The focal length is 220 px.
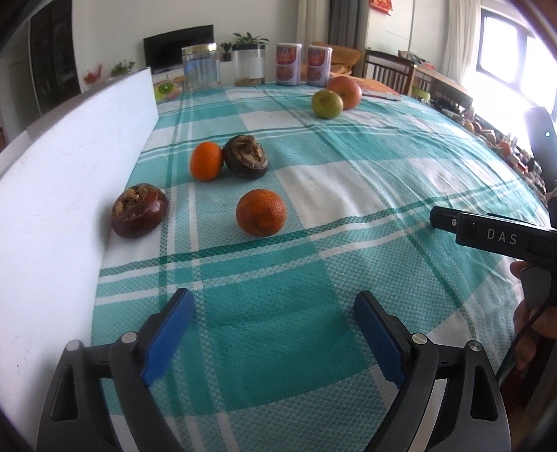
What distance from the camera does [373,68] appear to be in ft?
5.813

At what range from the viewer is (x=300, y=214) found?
165mm

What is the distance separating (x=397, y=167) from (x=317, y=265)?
0.575 feet

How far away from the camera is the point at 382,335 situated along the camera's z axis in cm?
7.7

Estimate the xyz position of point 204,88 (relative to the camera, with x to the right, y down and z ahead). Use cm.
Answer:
(-17.6, -33.5, 44.3)

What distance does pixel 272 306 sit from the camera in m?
0.115

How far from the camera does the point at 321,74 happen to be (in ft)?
1.585

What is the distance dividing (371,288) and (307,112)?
0.308m

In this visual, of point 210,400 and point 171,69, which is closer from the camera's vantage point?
point 210,400

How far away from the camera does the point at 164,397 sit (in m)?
0.074

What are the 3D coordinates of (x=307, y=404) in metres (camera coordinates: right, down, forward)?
(0.014, 0.084, 0.079)

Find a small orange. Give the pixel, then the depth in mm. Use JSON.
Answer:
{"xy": [206, 161], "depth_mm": 169}

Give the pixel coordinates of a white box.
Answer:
(60, 181)

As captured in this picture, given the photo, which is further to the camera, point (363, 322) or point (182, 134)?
point (182, 134)

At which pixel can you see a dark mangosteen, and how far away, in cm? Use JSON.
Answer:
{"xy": [139, 210], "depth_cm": 13.1}

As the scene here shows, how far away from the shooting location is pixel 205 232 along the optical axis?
14.9 cm

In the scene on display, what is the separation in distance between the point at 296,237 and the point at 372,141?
0.211 m

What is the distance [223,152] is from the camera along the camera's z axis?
0.179 m

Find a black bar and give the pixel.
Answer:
(491,238)

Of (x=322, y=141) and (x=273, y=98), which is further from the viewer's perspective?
(x=273, y=98)

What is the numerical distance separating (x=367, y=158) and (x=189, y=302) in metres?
0.229
